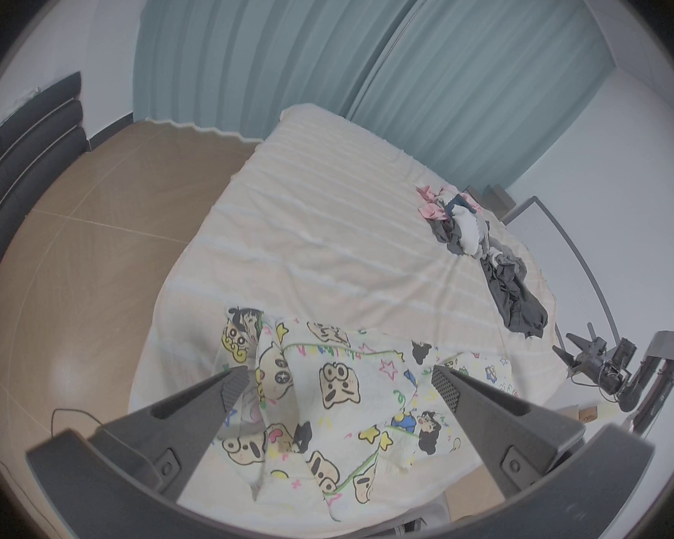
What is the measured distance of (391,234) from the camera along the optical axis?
0.455 meters

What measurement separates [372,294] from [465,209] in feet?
1.681

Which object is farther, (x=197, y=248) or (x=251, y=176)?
(x=251, y=176)

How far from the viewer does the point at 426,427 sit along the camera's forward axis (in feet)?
0.639

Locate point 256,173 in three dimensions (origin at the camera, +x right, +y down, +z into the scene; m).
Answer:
(-0.172, -0.206, 0.378)

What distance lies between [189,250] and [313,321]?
20.2cm

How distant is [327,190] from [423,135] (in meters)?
1.334

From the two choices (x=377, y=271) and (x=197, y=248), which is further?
(x=377, y=271)

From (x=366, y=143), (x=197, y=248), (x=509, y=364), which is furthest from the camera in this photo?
(x=366, y=143)

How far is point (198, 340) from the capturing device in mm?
177

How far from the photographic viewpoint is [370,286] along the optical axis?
12.91 inches

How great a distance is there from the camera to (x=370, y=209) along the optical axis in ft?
1.568

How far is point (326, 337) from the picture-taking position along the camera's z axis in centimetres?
19.6

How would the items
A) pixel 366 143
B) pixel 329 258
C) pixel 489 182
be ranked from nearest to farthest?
pixel 329 258 → pixel 366 143 → pixel 489 182

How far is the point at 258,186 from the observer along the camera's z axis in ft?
1.165

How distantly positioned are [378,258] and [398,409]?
0.890 feet

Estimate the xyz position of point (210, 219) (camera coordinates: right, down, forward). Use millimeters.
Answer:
(-203, -81, 276)

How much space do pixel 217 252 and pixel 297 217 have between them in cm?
15.8

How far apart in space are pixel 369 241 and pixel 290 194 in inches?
7.43

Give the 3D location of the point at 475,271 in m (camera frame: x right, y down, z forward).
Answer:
(0.480, 0.006, 0.587)

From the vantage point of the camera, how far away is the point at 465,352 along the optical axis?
0.327m

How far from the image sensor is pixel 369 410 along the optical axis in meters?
0.155

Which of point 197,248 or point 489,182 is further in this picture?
point 489,182
